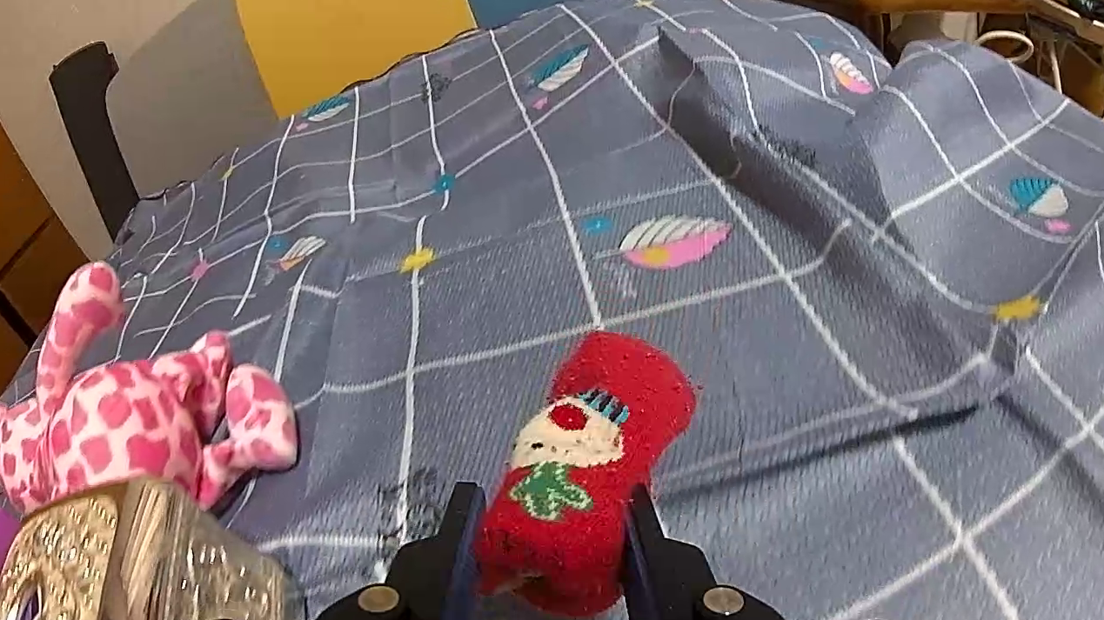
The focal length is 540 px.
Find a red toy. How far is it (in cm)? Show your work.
Pixel: (621, 401)
Opposite edges: (514, 446), (630, 493)
Size in pixels = √((630 - 514)² + (493 - 446)²) = 125 px
True size ≈ 2.8 cm
Distance = focal length · true size / size in pixels = 540 · 2.8 / 125 = 12.1 cm
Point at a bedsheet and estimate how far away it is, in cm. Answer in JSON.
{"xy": [960, 330], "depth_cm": 19.1}
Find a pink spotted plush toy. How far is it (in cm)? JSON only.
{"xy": [114, 421], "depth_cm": 17.9}
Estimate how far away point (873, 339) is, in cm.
21.8
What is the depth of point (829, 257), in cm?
25.5
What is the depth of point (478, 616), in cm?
18.4
